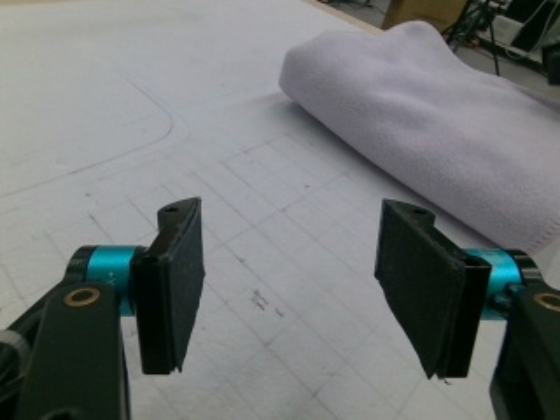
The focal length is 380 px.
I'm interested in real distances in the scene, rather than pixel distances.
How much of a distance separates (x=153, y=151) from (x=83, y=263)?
14.6 cm

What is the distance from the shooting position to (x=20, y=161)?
7.12 inches

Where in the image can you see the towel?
(450, 132)

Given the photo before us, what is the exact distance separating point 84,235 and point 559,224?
0.223 meters

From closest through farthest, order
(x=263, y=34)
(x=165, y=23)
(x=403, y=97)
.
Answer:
1. (x=403, y=97)
2. (x=165, y=23)
3. (x=263, y=34)

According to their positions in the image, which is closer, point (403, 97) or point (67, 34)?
point (403, 97)

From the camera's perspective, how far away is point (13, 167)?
0.581 ft

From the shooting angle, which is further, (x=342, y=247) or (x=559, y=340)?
(x=342, y=247)

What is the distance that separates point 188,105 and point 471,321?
0.740ft

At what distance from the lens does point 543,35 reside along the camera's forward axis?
2.846m

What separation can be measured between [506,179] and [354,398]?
14.1cm

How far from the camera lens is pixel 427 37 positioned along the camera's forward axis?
1.078 ft

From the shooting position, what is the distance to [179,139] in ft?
0.738

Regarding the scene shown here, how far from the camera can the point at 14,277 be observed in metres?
0.137

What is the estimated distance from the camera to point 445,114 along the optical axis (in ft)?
0.789

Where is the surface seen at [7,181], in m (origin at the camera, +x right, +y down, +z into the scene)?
(-0.128, -0.014, 0.170)

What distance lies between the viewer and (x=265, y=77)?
0.313 meters

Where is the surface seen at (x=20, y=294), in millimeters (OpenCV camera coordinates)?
(-96, 31, 133)
